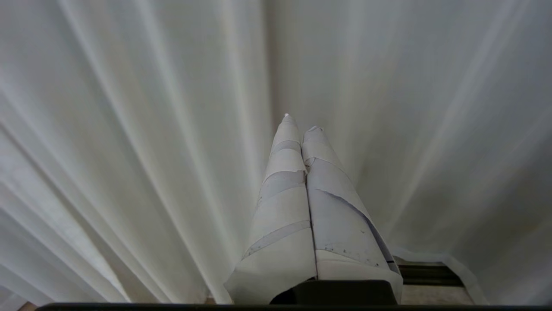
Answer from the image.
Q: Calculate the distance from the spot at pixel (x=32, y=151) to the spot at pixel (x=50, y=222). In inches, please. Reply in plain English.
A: Straight line: 7.4 inches.
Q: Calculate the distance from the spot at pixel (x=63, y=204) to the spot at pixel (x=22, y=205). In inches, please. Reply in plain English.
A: Straight line: 2.8 inches.
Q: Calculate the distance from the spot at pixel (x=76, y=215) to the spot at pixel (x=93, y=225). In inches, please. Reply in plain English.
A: Straight line: 1.6 inches.
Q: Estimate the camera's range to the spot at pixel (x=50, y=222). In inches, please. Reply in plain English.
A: It's 22.7 inches away.
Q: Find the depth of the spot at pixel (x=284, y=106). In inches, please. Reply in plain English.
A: Its depth is about 20.5 inches.
